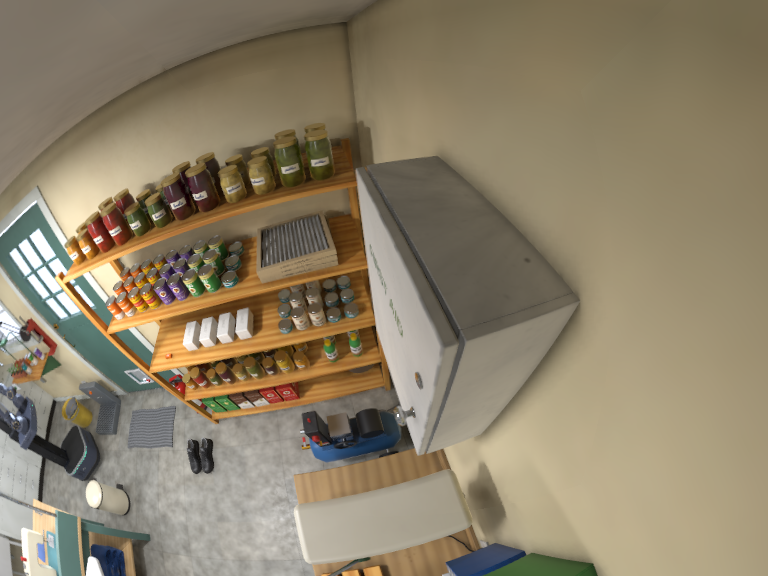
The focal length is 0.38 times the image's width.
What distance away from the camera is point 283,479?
167.0 cm

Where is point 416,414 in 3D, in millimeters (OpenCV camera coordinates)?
(51, 199, 427)

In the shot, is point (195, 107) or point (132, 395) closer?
point (195, 107)

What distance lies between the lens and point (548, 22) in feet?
0.486

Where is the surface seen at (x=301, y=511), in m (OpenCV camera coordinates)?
(-0.176, 0.476, 0.475)

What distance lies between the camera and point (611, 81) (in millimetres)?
127

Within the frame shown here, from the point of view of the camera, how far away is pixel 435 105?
1.381 feet

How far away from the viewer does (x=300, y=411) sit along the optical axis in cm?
204.7

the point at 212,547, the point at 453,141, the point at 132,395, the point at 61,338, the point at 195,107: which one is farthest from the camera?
the point at 132,395

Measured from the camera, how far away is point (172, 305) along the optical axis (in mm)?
1108

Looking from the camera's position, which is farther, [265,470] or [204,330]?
[265,470]

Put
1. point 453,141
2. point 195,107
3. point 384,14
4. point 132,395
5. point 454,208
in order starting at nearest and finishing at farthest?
point 454,208 → point 453,141 → point 384,14 → point 195,107 → point 132,395

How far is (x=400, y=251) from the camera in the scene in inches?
11.72

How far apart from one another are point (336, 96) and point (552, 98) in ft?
3.728

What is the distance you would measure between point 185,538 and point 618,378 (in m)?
2.698

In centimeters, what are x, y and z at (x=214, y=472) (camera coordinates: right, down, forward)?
(-130.6, 142.2, 166.0)

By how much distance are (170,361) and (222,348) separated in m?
0.380

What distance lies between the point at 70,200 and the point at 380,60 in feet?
5.558

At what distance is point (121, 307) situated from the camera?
3.336 feet

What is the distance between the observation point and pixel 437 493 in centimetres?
49.6

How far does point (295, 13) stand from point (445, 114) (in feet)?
1.874

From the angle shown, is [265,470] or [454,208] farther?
[265,470]

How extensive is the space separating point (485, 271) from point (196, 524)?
2569 mm
